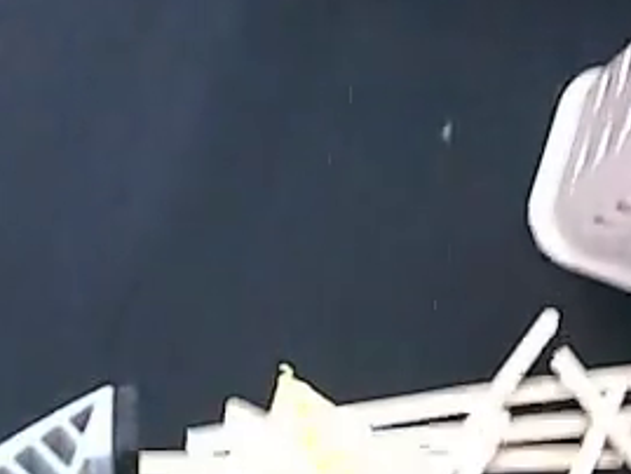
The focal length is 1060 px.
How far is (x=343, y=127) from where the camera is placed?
36.7 centimetres

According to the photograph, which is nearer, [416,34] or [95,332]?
[95,332]

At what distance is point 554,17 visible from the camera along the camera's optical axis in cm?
39.1

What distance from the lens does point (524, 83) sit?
1.254 feet

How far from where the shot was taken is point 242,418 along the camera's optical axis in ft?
1.095

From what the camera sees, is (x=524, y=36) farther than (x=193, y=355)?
Yes

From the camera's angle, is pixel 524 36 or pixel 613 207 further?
pixel 524 36

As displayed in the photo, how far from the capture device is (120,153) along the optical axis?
0.351m

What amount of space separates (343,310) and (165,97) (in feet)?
0.307

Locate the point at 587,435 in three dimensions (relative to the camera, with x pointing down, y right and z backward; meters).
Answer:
(0.063, 0.086, -0.354)

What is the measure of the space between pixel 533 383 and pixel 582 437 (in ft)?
0.074

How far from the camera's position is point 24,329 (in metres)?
0.330

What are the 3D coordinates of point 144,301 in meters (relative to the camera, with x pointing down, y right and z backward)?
(0.021, -0.055, -0.340)

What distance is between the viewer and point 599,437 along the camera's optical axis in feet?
1.165

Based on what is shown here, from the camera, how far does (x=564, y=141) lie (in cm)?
37.2

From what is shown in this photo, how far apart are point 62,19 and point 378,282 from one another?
0.139m

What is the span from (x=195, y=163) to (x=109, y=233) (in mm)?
38

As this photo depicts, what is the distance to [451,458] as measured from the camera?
34.3 cm

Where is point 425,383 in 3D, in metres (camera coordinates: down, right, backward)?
(0.047, 0.035, -0.350)

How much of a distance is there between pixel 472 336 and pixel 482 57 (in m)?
0.098

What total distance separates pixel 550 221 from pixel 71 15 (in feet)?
0.575
